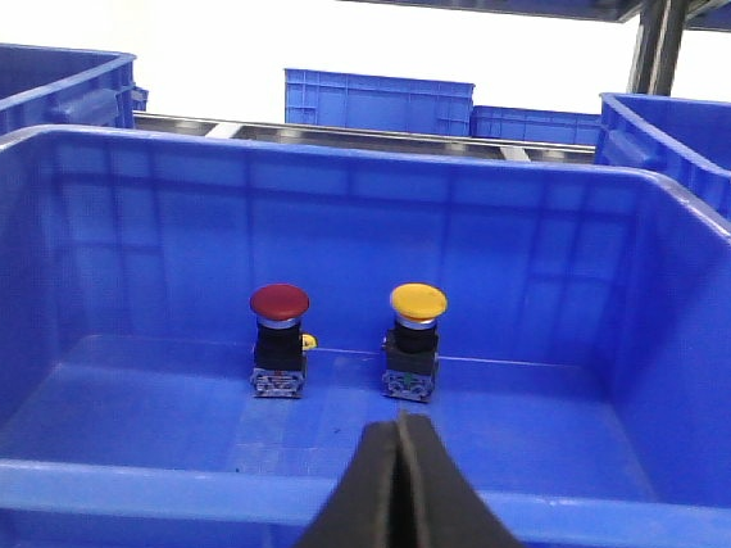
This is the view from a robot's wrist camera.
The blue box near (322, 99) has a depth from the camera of 1051 mm.
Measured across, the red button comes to 35 mm.
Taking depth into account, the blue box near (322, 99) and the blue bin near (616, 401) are 791 mm apart.
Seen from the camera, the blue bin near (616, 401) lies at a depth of 423 mm.
